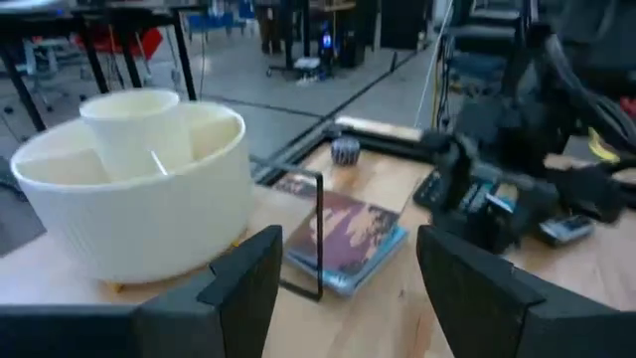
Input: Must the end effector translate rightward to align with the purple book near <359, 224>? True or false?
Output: true
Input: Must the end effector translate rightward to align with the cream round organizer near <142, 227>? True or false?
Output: false
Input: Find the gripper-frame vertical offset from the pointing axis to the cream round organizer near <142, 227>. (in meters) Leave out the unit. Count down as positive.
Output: 0.036
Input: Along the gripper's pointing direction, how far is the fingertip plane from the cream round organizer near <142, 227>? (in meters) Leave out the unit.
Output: 0.076
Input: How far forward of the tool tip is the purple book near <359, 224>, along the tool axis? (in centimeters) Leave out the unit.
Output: 33.2
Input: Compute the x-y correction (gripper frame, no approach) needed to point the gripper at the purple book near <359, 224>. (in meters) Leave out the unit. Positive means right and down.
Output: (0.045, 0.166)
